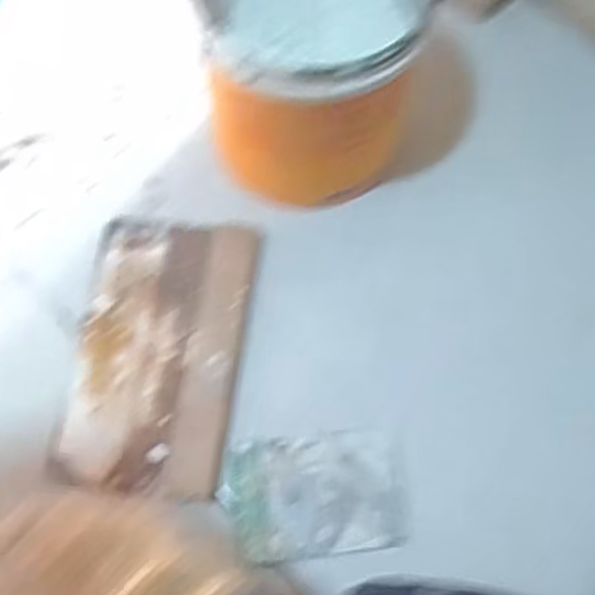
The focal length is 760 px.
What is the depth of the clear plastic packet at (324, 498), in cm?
50.6
